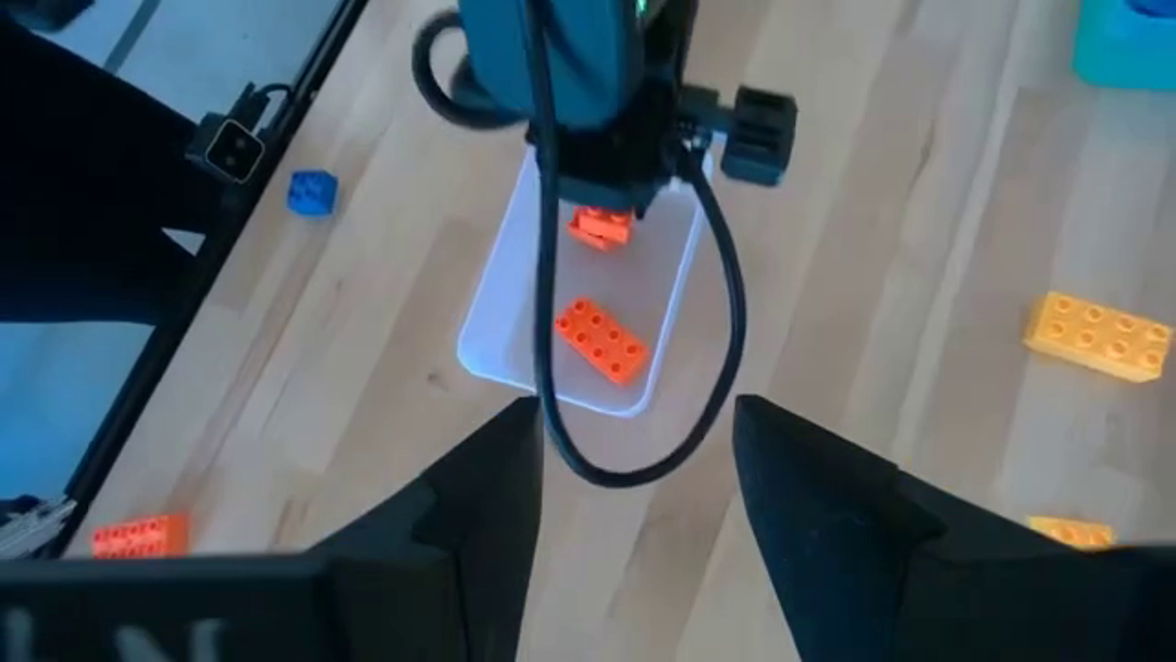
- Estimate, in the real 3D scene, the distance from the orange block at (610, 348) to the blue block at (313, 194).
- 29.2 centimetres.
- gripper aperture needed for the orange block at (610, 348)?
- 3.1 centimetres.
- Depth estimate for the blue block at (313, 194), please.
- 50.2 centimetres.
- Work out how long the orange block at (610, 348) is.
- 6.7 centimetres.
